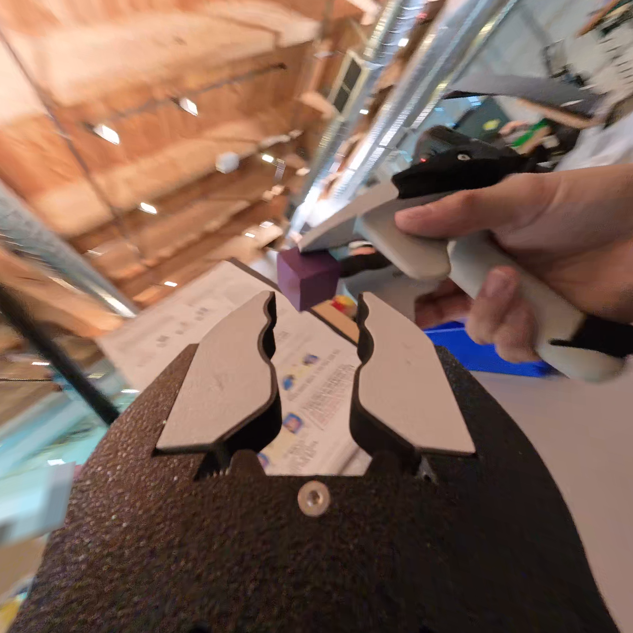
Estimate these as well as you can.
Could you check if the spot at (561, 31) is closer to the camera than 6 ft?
nope

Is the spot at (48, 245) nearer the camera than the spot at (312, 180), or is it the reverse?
spot at (48, 245)

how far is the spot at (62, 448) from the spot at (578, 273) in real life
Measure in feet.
22.1

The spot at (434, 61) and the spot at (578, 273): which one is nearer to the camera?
spot at (578, 273)

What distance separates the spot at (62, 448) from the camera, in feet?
15.0

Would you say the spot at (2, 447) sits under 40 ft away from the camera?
yep

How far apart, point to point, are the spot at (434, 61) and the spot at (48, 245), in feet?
20.4

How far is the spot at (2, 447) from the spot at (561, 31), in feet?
36.7

